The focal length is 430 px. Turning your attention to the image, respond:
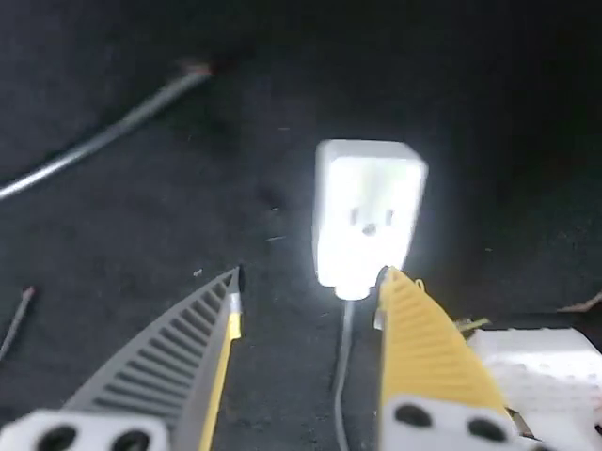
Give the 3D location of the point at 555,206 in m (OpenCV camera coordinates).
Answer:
(0.102, -0.005, 0.165)

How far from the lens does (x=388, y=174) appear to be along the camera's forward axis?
0.455 feet

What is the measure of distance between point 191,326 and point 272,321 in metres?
0.083

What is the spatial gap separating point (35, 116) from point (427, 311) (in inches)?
5.27

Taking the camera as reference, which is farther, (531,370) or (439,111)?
(531,370)

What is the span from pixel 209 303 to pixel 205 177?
5.6 centimetres

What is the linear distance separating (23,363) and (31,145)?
10.1 cm

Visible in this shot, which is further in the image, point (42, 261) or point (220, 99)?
point (42, 261)

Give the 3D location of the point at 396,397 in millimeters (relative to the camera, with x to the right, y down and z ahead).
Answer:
(20, 33, 79)

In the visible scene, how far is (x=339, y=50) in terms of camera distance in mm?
136

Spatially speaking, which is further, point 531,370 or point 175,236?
point 531,370

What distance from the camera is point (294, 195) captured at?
15.8 cm

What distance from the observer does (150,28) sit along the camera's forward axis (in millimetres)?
130

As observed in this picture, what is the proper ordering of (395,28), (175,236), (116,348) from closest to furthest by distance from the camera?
(395,28) → (175,236) → (116,348)

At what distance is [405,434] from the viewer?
71 millimetres

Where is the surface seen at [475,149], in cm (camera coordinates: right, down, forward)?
(6.6, -2.5, 15.3)

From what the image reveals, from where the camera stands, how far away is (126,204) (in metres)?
0.155

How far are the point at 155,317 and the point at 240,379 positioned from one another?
2.01 inches

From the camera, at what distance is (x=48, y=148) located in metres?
0.144

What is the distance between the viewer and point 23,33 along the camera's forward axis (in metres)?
0.128

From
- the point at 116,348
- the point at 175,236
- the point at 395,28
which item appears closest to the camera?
the point at 395,28

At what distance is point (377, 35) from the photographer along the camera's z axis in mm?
134

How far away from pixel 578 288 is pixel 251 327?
14.1 centimetres
